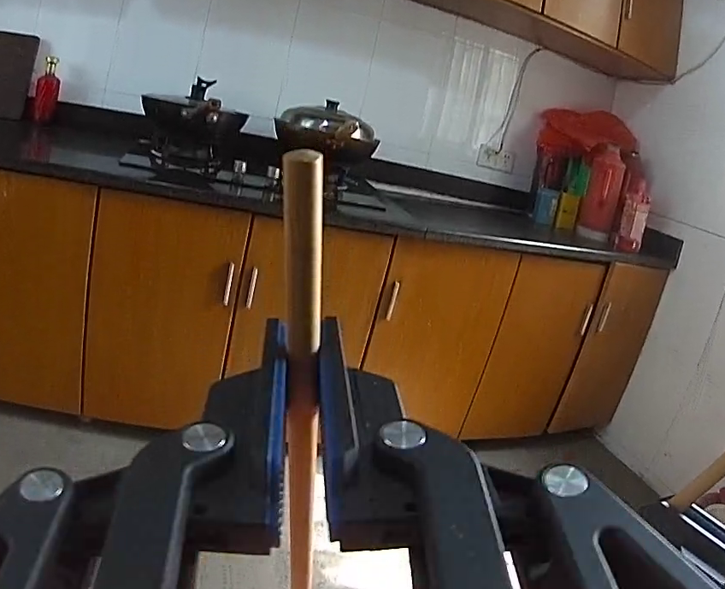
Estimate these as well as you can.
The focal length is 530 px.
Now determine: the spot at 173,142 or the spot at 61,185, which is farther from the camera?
spot at 173,142
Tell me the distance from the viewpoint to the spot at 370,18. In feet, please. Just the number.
5.5
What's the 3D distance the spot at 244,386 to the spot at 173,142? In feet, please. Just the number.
4.6
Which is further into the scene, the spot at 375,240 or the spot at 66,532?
spot at 375,240
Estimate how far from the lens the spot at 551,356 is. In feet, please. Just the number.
5.7
